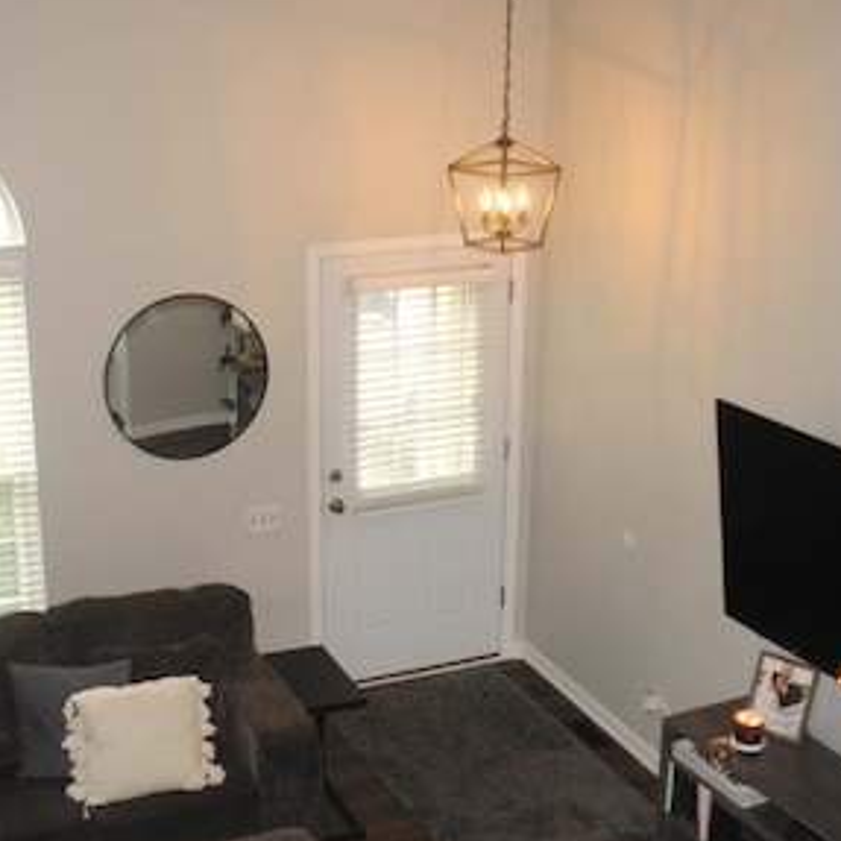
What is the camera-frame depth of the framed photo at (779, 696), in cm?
545.7
